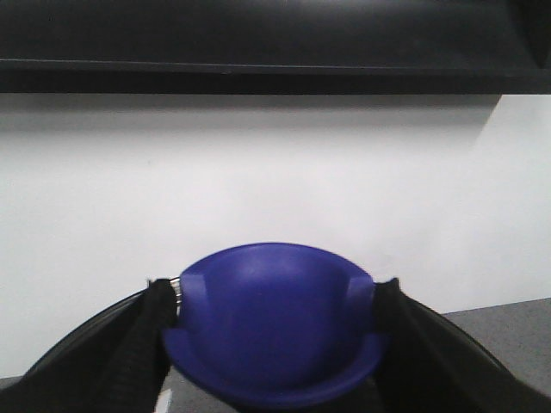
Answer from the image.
### depth of the spot at <149, 306>
Report lengths in inches. Leave out the unit.
4

### Which of the two, the spot at <382, 173> or the deep blue dome-shaped lid knob at <271, 319>, is further from the camera?
spot at <382, 173>

### If I'm looking through this camera, how far away is the spot at <461, 151> in inches? Leave out the unit.
18

